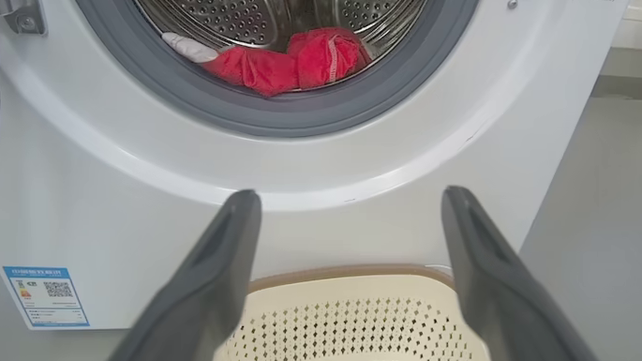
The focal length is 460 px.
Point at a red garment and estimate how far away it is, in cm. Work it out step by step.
Pixel: (326, 49)
Opposite edges: (296, 64), (360, 42)
Size in pixels = sqrt((360 - 296)^2 + (64 - 42)^2) = 68 px
True size: about 7.1 cm
Depth = focal length * true size / size in pixels = 460 * 7.1 / 68 = 48.0 cm
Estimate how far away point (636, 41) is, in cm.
163.0
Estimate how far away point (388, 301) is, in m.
0.559
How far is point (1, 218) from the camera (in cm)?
44.4
